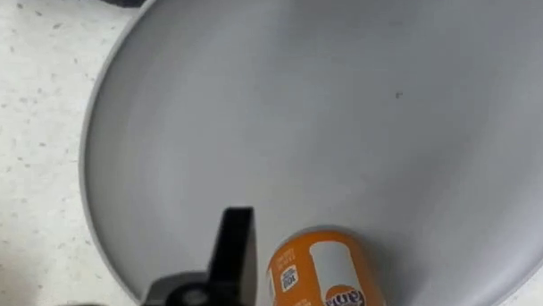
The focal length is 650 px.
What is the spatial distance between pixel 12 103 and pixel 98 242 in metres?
0.075

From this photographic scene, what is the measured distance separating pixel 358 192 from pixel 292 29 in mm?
98

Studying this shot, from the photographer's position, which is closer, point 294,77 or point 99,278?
point 294,77

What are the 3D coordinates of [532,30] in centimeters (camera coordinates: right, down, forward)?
(12.5, -5.8, 30.5)

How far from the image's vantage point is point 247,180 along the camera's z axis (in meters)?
0.330

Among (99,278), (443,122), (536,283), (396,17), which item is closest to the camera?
(396,17)

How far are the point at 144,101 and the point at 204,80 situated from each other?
0.029 m

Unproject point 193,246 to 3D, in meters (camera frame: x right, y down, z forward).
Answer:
(-0.041, 0.049, 0.345)

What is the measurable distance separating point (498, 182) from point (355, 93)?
10.2cm

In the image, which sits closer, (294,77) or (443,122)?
(294,77)

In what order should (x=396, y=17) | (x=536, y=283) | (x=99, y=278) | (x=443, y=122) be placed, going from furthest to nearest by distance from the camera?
(x=536, y=283) → (x=99, y=278) → (x=443, y=122) → (x=396, y=17)

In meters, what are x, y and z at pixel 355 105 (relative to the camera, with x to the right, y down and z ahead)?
(0.041, -0.023, 0.316)

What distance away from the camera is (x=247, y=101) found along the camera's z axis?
1.009ft

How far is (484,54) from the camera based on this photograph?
310 millimetres

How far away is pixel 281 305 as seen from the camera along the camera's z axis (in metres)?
0.319

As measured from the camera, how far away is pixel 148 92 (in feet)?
0.972

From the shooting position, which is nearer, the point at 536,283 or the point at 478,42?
the point at 478,42

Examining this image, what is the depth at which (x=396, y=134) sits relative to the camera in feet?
1.074

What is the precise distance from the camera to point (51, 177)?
318 mm

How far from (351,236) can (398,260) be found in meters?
0.035

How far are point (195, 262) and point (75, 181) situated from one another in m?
0.076

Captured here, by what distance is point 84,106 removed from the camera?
302mm

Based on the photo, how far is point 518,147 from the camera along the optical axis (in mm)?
340
